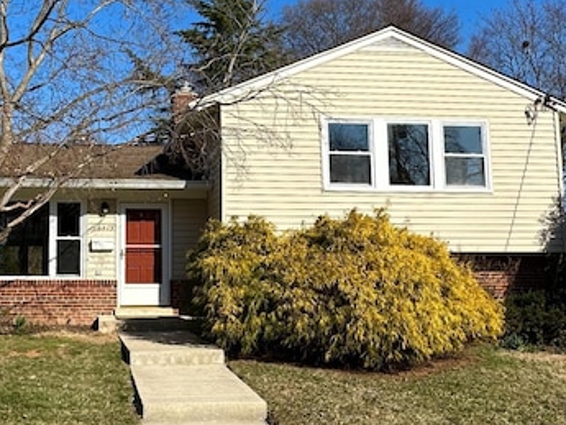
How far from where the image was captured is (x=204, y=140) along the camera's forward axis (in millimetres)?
13454

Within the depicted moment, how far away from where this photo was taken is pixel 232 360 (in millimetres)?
10267

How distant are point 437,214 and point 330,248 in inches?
159

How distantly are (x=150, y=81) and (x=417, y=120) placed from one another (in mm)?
5722

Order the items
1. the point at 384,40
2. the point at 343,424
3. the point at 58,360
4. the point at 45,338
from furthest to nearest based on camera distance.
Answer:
the point at 384,40 > the point at 45,338 > the point at 58,360 > the point at 343,424

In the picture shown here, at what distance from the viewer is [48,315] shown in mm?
13418

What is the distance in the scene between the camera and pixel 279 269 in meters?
10.3

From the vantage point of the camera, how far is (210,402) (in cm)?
760

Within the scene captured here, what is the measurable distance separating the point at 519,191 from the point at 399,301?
5.49 meters

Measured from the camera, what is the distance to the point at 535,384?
381 inches

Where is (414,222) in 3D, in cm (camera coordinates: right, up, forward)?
(223, -15, 1382)

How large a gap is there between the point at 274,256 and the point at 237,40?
397cm

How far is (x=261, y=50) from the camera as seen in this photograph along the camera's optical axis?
79.9ft

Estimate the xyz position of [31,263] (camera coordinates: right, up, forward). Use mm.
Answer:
(-4421, -906, 13595)

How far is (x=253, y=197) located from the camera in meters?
13.2

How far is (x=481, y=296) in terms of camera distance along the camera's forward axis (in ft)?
36.1

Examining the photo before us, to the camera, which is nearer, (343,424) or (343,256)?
(343,424)

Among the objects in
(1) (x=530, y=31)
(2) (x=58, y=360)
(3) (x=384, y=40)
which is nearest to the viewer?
(2) (x=58, y=360)

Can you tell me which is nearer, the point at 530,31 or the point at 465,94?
the point at 465,94

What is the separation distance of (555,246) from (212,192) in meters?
6.11

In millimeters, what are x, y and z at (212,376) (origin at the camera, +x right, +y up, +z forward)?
(-810, -1856, 9052)

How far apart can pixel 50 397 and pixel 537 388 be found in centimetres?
548

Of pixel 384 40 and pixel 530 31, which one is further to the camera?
pixel 530 31
